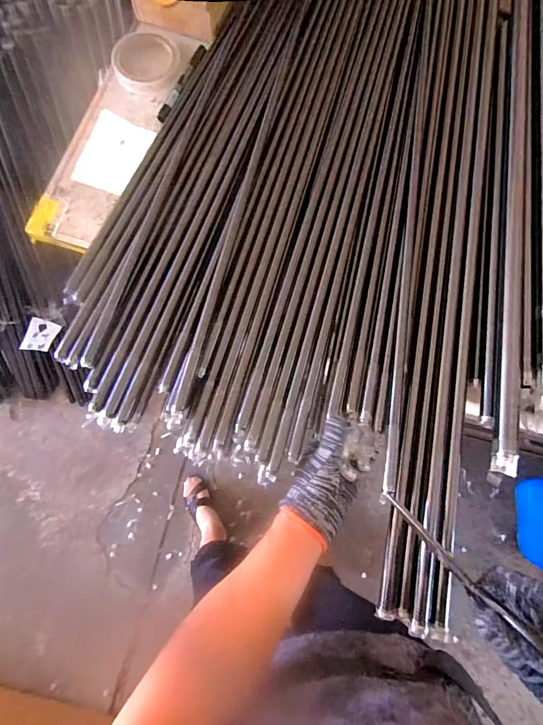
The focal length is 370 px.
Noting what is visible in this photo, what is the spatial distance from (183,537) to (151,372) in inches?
35.83

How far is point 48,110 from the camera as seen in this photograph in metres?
0.687

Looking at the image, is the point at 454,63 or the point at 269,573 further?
the point at 454,63

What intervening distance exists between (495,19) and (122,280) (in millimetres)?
665

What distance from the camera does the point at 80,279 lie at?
454mm

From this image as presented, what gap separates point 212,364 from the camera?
42.8 centimetres

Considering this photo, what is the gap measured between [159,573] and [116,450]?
0.399m

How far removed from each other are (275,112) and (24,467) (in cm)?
128.7

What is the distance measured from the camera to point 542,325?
0.421 meters

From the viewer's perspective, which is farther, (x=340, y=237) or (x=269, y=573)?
(x=340, y=237)

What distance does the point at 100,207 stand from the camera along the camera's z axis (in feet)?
1.617

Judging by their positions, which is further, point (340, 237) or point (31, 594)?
point (31, 594)

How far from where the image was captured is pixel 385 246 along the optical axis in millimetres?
473

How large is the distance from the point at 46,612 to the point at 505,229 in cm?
146.3

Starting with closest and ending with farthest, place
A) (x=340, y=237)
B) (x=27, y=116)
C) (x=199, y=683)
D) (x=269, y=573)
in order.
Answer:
1. (x=199, y=683)
2. (x=269, y=573)
3. (x=340, y=237)
4. (x=27, y=116)

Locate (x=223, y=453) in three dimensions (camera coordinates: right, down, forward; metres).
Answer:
(-0.055, 0.104, 0.417)

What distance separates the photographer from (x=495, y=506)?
3.927 ft

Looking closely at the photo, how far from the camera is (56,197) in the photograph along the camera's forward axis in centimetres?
49.0

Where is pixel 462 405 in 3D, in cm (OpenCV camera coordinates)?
(22.3, 5.0, 42.5)

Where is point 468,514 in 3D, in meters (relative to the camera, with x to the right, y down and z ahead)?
(0.661, 0.510, 1.226)

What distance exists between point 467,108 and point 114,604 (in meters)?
1.439

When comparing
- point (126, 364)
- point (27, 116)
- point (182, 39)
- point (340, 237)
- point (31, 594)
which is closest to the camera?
point (126, 364)

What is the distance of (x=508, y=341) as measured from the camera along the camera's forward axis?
16.51 inches
